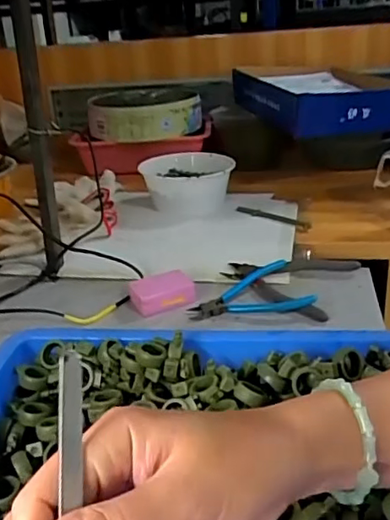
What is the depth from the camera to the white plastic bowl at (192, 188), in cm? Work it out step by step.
Edges: (137, 166), (235, 166)
True size across the line of sight ≈ 17.9 cm
Apparent size = 235 − 137 = 98 px
Focal length ≈ 550 px
Distance from the camera = focal length × true size ÷ apparent size = 550 × 17.9 ÷ 98 = 100.5 cm
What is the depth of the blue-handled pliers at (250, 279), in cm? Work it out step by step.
Edges: (187, 309), (316, 297)
True size across the line of sight ≈ 16.5 cm
Apparent size = √((316 − 187)² + (309 − 297)²) = 130 px
Distance from the camera = focal length × true size ÷ apparent size = 550 × 16.5 ÷ 130 = 69.8 cm
